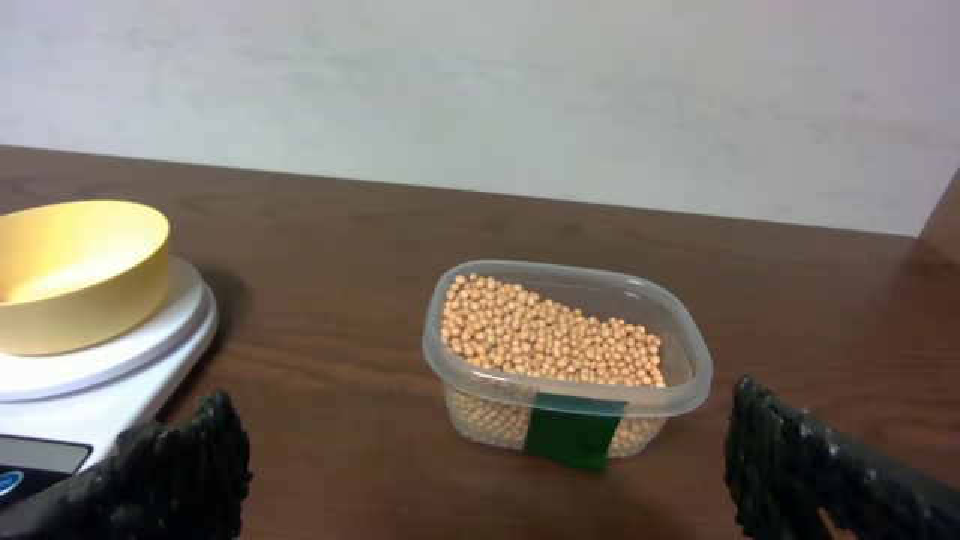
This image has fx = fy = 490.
(1) The pale yellow bowl @ [72, 273] left of the gripper? Reply YES or NO.
Solution: YES.
(2) In the photo, does the white scale @ [104, 368] appear to the left of the hand? Reply YES or NO.
Solution: YES.
(3) Moving forward 10 cm along where it's aimed, does the hand stay short of the white scale @ [104, 368]? Reply YES or NO.
Solution: YES.
